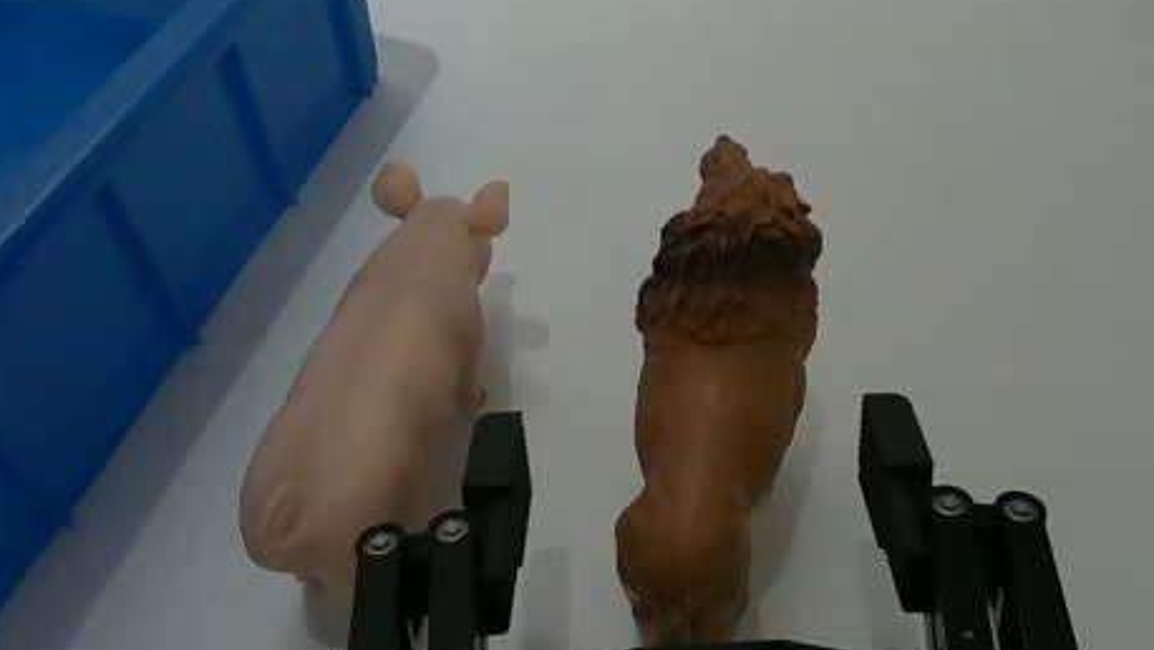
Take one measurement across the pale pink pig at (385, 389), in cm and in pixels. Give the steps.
Actual size: about 8.1 cm
Endpoints: (302, 578), (468, 202)
Size in the image = sqrt((468 - 302)^2 + (578 - 202)^2) = 411 px
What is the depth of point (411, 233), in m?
0.207
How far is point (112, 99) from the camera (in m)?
0.190
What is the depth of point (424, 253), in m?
0.201
